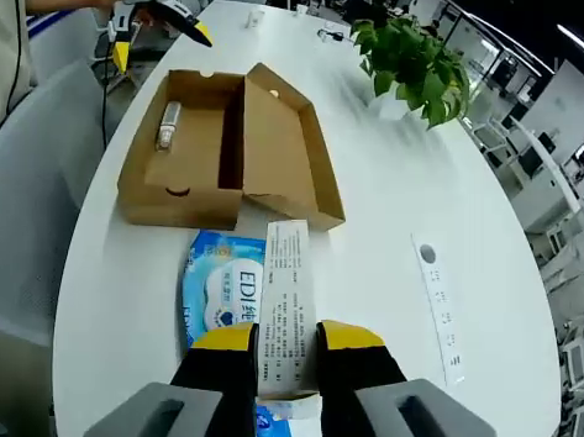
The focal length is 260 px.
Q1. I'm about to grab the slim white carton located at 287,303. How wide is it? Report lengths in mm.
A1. around 27 mm

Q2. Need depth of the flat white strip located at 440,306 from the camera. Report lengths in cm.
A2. around 37.7 cm

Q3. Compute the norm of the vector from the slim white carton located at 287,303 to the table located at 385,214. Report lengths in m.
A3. around 0.389 m

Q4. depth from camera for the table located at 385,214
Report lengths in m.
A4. around 0.465 m

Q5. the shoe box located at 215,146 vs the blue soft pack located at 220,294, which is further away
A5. the shoe box

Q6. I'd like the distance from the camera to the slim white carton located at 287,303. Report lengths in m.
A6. around 0.124 m

